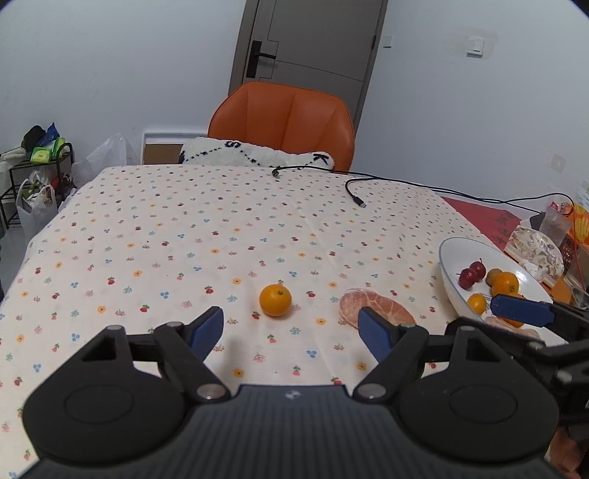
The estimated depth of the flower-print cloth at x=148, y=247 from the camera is 24.7 centimeters.
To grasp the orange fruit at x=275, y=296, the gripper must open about 2.4 centimeters.
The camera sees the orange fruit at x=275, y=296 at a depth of 20.2 centimeters.
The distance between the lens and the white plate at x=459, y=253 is 31.0 centimeters.
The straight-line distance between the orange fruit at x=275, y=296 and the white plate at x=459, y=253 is 25.6 centimeters.
